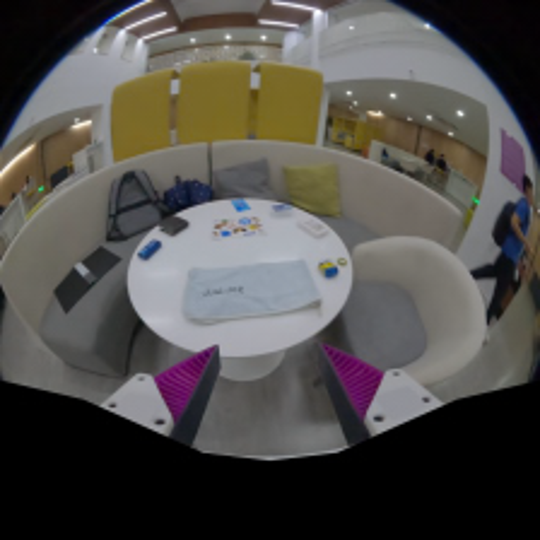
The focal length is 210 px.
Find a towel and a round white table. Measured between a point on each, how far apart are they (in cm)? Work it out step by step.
Towel: pixel (251, 290), depth ~ 58.8 cm
Round white table: pixel (169, 302), depth ~ 54.5 cm
Gap across the image ~ 23.5 cm
Depth gap = 58.8 - 54.5 = 4.3 cm
Total distance = sqrt(gap across the image**2 + depth gap**2) = sqrt(23.5**2 + 4.3**2) = 23.9 cm
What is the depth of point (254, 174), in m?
1.443
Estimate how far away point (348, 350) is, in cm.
72.1
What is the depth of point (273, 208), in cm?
91.2
